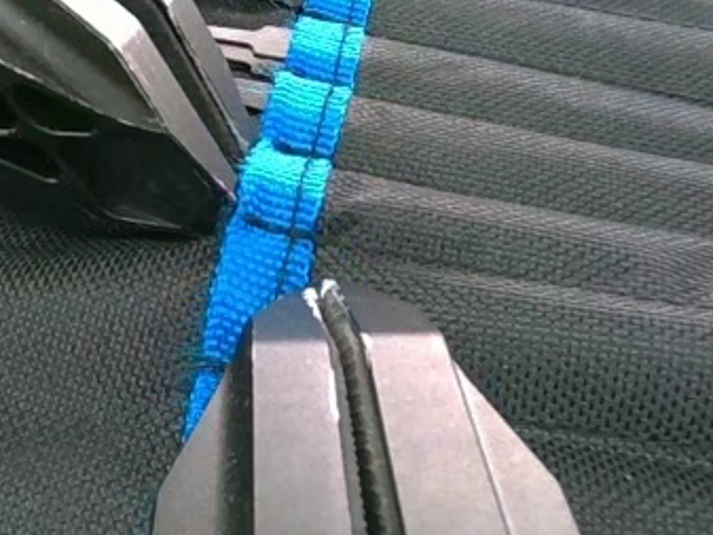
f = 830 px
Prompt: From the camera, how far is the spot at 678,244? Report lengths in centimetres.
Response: 12.1 cm

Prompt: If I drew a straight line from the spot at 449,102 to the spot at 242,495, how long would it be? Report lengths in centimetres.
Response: 9.3 cm

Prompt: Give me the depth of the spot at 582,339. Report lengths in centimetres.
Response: 10.7 cm

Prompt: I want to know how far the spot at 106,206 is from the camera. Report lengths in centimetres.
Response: 11.3 cm

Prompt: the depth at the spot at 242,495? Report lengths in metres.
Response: 0.062 m

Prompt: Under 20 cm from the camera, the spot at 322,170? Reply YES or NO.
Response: YES

